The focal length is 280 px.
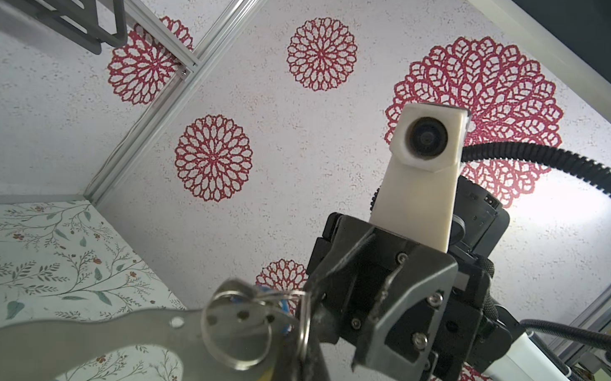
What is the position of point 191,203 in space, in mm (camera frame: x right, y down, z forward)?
(-299, 32, 722)

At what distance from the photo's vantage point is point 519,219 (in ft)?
2.09

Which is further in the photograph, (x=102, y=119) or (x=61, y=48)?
(x=102, y=119)

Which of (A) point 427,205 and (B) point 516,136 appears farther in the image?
(B) point 516,136

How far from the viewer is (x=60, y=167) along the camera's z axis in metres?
0.60

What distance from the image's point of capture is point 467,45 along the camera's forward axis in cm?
64.7

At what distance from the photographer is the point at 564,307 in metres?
0.63

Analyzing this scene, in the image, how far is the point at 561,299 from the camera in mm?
627

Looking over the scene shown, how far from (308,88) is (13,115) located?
56.1 centimetres

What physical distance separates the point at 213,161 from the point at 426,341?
2.171ft

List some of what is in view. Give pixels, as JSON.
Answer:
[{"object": "keyring", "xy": [266, 338]}]

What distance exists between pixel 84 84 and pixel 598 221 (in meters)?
1.08

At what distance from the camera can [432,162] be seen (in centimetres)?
16.1

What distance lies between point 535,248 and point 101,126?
1002 mm

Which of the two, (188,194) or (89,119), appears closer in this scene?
(89,119)

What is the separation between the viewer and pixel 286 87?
0.70 meters

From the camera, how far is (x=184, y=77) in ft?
2.29

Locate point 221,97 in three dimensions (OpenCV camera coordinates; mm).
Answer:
(-218, -223, 717)
